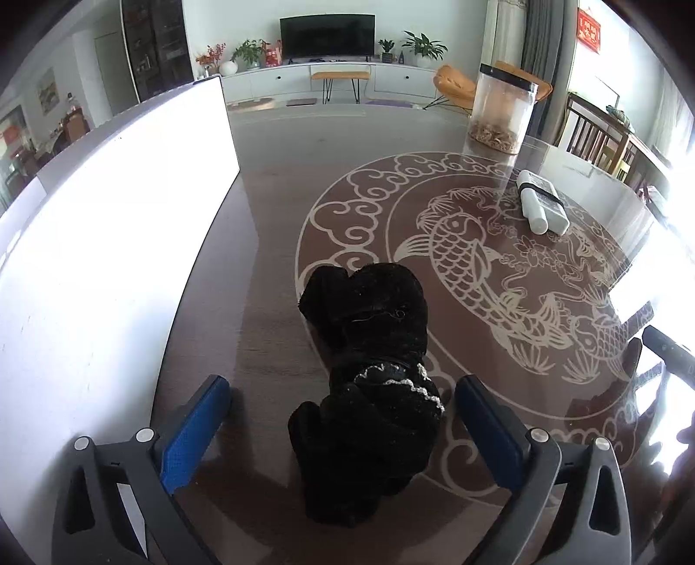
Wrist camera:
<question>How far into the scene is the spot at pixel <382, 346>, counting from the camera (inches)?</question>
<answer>Measured from the camera, the spot at pixel <382, 346> is 3.8 in away.</answer>
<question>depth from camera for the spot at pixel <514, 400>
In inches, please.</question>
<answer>The spot at pixel <514, 400> has a depth from the camera of 4.3 in.</answer>
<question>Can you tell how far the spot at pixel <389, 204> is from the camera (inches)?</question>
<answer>From where the picture was taken, the spot at pixel <389, 204> is about 7.5 in away.</answer>
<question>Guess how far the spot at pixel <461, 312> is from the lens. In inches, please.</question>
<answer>From the lens, the spot at pixel <461, 312> is about 5.4 in away.</answer>
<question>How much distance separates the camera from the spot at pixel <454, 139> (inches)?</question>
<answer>The z-distance from the camera to the spot at pixel <454, 139> is 11.2 in.</answer>
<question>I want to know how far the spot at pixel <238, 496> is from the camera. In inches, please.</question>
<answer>The distance between the lens and the spot at pixel <238, 496> is 3.4 in.</answer>
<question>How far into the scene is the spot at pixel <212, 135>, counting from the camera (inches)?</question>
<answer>From the lens, the spot at pixel <212, 135> is about 6.3 in away.</answer>
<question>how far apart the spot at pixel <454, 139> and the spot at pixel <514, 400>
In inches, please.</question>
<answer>A string stretched from the spot at pixel <454, 139> to the spot at pixel <514, 400> would measure 12.7 in.</answer>
